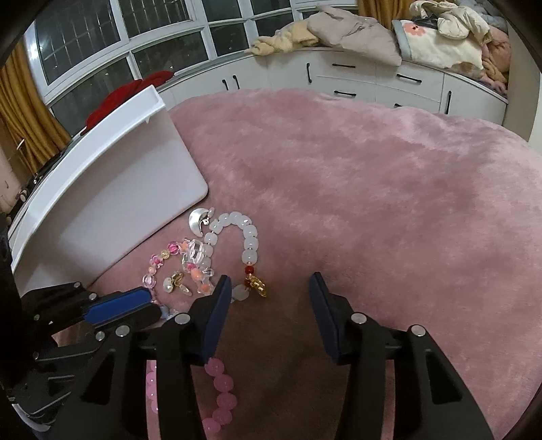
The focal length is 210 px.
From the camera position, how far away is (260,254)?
0.141m

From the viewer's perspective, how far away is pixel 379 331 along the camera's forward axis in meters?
0.066

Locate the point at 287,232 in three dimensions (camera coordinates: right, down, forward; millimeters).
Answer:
(11, 5, 141)

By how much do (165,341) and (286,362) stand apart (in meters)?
0.071

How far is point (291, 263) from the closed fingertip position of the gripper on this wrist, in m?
0.017

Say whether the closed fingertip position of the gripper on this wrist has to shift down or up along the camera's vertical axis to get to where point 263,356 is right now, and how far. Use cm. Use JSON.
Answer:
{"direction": "down", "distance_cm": 4.1}

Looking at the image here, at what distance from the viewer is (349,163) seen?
0.156 metres

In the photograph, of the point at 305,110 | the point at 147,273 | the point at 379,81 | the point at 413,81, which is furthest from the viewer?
the point at 379,81

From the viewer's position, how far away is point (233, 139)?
0.715 feet

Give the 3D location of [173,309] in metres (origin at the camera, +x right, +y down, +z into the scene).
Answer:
(-0.072, 0.063, 0.134)

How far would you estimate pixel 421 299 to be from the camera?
0.275 feet

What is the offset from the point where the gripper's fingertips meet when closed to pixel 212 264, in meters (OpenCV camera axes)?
(-0.044, -0.007, 0.019)

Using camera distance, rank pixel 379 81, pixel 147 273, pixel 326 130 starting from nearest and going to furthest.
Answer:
pixel 147 273 < pixel 326 130 < pixel 379 81

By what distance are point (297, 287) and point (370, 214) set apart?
6.8 cm

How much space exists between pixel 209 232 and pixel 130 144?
0.310ft

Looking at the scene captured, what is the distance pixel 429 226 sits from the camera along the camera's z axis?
0.336 feet

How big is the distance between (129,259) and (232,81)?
1.177 meters

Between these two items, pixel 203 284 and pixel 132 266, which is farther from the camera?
pixel 132 266

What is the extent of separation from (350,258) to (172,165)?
0.476 feet

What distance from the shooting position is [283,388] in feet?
0.295

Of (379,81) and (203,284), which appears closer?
(203,284)

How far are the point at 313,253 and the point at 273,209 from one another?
0.048m

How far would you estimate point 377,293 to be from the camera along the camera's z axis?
0.100 meters

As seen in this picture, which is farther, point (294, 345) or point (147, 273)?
point (147, 273)

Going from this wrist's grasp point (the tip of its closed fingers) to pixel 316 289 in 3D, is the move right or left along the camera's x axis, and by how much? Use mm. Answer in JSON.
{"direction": "right", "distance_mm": 23}

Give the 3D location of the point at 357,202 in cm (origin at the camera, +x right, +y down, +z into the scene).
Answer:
(6.0, -1.6, 13.5)

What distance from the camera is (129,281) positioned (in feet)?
0.494
